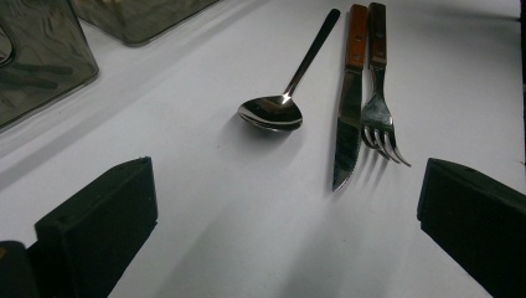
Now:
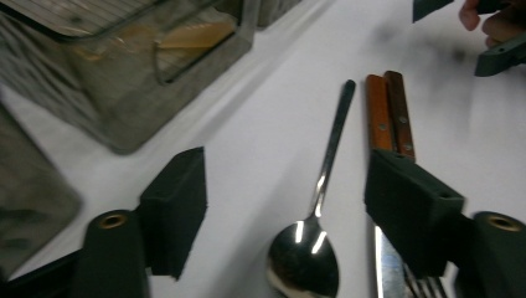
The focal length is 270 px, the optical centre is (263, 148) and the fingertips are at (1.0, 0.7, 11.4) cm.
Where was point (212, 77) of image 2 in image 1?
[211, 2]
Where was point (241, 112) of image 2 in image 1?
[234, 26]
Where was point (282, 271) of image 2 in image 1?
[253, 110]
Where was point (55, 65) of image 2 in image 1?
out of view
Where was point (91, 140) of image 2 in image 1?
[108, 37]
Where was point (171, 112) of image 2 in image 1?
[174, 22]
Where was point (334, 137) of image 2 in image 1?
[315, 45]
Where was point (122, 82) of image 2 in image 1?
out of view
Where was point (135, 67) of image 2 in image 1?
out of view
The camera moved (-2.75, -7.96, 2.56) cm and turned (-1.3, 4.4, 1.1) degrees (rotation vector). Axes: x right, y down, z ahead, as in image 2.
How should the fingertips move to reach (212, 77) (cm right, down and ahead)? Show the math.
Match in image 1: (211, 2)
Lens distortion: small
Corrected for the turn = (211, 2) rotated by (1.3, -4.4, -1.1) degrees = (185, -8)
Shift in y = -8 - 77 = -85 px
Pixels from centre = -8 - 148 = -156 px
Depth = (focal length · move down - pixels from centre · move ahead) / shift = (270 · (-7.96) - (-156) · 2.56) / (-85) = (-2149.2 - (-399.36)) / (-85) = -1749.84 / (-85) = 20.6 cm
Right of the camera = (x - centre x) · depth / focal length = (212 - 263) · 20.6 / 270 = -3.9 cm
Down from the camera = (y - centre y) · depth / focal length = (77 - 148) · 20.6 / 270 = -5.4 cm
From the fingertips = (right, down, depth) - fingertips = (-3.9, -5.4, 20.6) - (1.0, 0.7, 11.4) = (-4.9, -6.1, 9.2) cm
Between the fingers? no
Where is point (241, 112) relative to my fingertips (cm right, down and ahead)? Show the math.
Match in image 1: (234, 26)
Lens distortion: small
Corrected for the turn = (234, 26) rotated by (1.3, -4.4, -1.1) degrees = (210, 18)
Shift in y = 18 - 112 = -94 px
Pixels from centre = 18 - 148 = -130 px
Depth = (focal length · move down - pixels from centre · move ahead) / shift = (270 · (-7.96) - (-130) · 2.56) / (-94) = (-2149.2 - (-332.8)) / (-94) = -1816.4 / (-94) = 19.3 cm
Right of the camera = (x - centre x) · depth / focal length = (241 - 263) · 19.3 / 270 = -1.6 cm
Down from the camera = (y - centre y) · depth / focal length = (112 - 148) · 19.3 / 270 = -2.6 cm
From the fingertips = (right, down, depth) - fingertips = (-1.6, -2.6, 19.3) - (1.0, 0.7, 11.4) = (-2.6, -3.3, 7.9) cm
Between the fingers? no
